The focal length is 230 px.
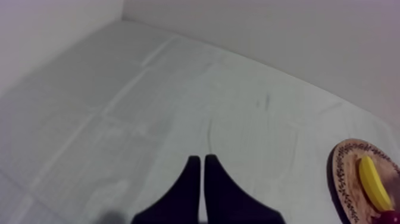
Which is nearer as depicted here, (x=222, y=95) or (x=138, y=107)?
(x=138, y=107)

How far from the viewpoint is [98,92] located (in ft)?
1.355

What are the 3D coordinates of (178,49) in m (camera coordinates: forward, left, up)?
(0.600, 0.058, 0.174)

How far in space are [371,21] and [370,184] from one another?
45.3 centimetres

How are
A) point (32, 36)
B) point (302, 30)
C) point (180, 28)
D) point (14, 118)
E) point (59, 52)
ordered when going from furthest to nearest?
point (180, 28)
point (302, 30)
point (59, 52)
point (32, 36)
point (14, 118)

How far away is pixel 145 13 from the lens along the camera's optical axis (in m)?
0.662

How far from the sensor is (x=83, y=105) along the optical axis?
380 mm

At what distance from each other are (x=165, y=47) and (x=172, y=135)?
0.302 meters

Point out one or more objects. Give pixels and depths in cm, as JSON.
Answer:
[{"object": "bare cloth", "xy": [149, 107], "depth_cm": 41.5}]

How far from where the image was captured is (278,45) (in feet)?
2.034

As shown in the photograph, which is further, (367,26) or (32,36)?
(367,26)

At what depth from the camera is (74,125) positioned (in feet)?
1.126

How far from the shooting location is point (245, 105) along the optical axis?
0.485 metres

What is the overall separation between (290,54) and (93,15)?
22.70 inches

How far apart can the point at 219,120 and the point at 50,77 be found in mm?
367

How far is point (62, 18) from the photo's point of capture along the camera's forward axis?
44.8cm

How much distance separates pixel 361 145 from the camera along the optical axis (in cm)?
46.8

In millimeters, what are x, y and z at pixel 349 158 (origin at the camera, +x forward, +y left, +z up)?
(423, -331, -99)
